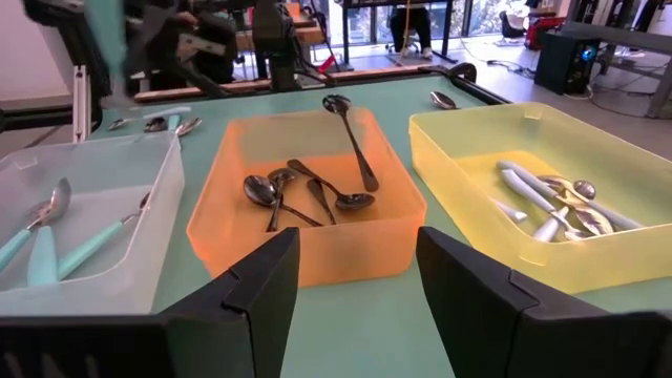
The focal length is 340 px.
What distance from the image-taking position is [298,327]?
10.57 inches

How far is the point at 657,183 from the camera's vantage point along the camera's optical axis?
34.4cm

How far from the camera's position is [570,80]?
353.7 cm

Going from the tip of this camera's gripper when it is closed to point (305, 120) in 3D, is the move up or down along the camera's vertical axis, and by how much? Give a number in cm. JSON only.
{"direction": "up", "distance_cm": 11.5}

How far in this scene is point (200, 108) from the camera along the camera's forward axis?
758 mm

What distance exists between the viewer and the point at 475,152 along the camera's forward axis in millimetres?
495

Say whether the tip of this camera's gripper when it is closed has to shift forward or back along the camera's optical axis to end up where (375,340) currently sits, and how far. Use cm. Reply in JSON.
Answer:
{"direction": "forward", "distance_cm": 14.8}

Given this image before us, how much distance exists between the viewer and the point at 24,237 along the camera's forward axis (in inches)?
14.12

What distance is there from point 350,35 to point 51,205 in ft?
15.45

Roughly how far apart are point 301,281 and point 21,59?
187.96 inches

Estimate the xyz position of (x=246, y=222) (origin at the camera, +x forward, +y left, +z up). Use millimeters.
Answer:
(378, 99, -35)

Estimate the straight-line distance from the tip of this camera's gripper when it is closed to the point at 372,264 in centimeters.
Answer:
18.8

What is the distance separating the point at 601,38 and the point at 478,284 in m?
4.58

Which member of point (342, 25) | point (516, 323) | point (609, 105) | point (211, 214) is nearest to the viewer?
point (516, 323)

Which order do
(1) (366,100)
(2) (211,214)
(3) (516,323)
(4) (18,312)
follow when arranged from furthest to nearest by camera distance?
(1) (366,100), (2) (211,214), (4) (18,312), (3) (516,323)

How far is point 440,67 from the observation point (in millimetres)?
902

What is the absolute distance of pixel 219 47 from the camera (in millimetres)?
366

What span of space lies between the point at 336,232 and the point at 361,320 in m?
0.08

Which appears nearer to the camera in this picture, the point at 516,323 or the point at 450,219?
the point at 516,323

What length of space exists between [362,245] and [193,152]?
398 mm

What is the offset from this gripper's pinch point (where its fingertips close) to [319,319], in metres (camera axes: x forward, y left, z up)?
(0.165, 0.023, -0.086)

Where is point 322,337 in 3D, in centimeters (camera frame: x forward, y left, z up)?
(26.1, 0.9, -11.3)

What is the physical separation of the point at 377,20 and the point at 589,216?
15.707 ft

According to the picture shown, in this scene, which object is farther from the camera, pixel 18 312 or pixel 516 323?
pixel 18 312

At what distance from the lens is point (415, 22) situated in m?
4.53

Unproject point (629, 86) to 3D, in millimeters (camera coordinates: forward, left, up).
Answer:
(3498, -3053, 1076)

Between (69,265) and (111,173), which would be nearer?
(69,265)
